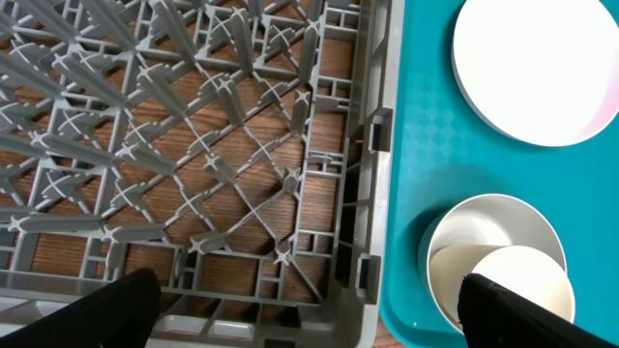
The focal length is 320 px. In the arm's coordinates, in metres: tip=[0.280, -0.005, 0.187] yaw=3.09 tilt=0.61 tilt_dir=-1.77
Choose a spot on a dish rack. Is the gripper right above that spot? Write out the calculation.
Dish rack: pixel (179, 23)
Going straight down, the gripper lands at: (288, 244)
Gap right in the picture ≈ -0.086 m
Gap up in the picture ≈ 0.163 m
Picture right, in the arm's axes = (cos(yaw), sin(yaw)) = (cos(3.09), sin(3.09)) = (-0.999, 0.052)
Picture up, in the arm's axes = (-sin(yaw), cos(yaw)) = (-0.052, -0.999)
Move = gap right × picture right + gap up × picture up = -0.086 × (-0.999, 0.052) + 0.163 × (-0.052, -0.999) = (0.077, -0.167) m
Target = tip + move = (0.280, -0.005) + (0.077, -0.167) = (0.357, -0.172) m
Distance to move = √(0.077² + (-0.167)²) = 0.184 m
Lined up (within 0.02 m)? 0.184 ≥ 0.02, so no
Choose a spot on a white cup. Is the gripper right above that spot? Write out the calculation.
White cup: pixel (516, 266)
Going straight down, the gripper lands at: (288, 244)
Gap right in the picture ≈ 0.151 m
Gap up in the picture ≈ -0.010 m
Picture right, in the arm's axes = (cos(yaw), sin(yaw)) = (cos(3.09), sin(3.09)) = (-0.999, 0.052)
Picture up, in the arm's axes = (-sin(yaw), cos(yaw)) = (-0.052, -0.999)
Move = gap right × picture right + gap up × picture up = 0.151 × (-0.999, 0.052) + (-0.010) × (-0.052, -0.999) = (-0.150, 0.018) m
Target = tip + move = (0.280, -0.005) + (-0.150, 0.018) = (0.130, 0.013) m
Distance to move = √((-0.150)² + 0.018²) = 0.151 m
Lined up (within 0.02 m)? 0.151 ≥ 0.02, so no
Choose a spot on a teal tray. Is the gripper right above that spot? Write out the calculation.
Teal tray: pixel (458, 160)
Going straight down, the gripper lands at: (288, 244)
Gap right in the picture ≈ 0.167 m
Gap up in the picture ≈ 0.080 m
Picture right, in the arm's axes = (cos(yaw), sin(yaw)) = (cos(3.09), sin(3.09)) = (-0.999, 0.052)
Picture up, in the arm's axes = (-sin(yaw), cos(yaw)) = (-0.052, -0.999)
Move = gap right × picture right + gap up × picture up = 0.167 × (-0.999, 0.052) + 0.080 × (-0.052, -0.999) = (-0.171, -0.071) m
Target = tip + move = (0.280, -0.005) + (-0.171, -0.071) = (0.109, -0.076) m
Distance to move = √((-0.171)² + (-0.071)²) = 0.185 m
Lined up (within 0.02 m)? 0.185 ≥ 0.02, so no
